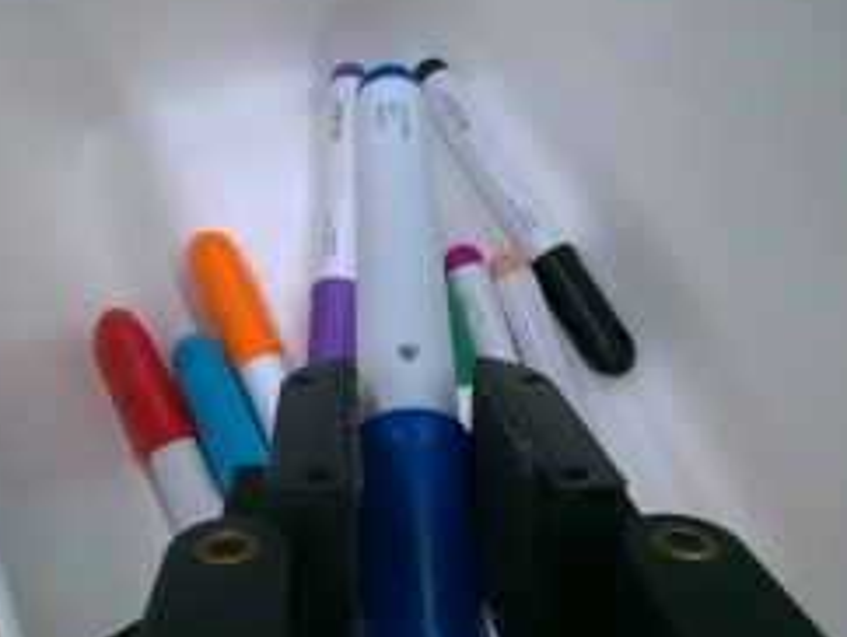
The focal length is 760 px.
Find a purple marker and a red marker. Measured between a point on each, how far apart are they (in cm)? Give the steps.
Purple marker: at (330, 299), depth ≈ 24.3 cm
Red marker: at (141, 386), depth ≈ 22.7 cm
Offset in the image plane ≈ 6.2 cm
Depth offset = 24.3 - 22.7 = 1.6 cm
Straight-line distance = √(offset in the image plane² + depth offset²) = √(6.2² + 1.6²) = 6.4 cm
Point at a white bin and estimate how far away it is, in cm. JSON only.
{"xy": [789, 117], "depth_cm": 18.9}
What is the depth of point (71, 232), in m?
0.24
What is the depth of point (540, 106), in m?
0.27
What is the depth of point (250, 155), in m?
0.27
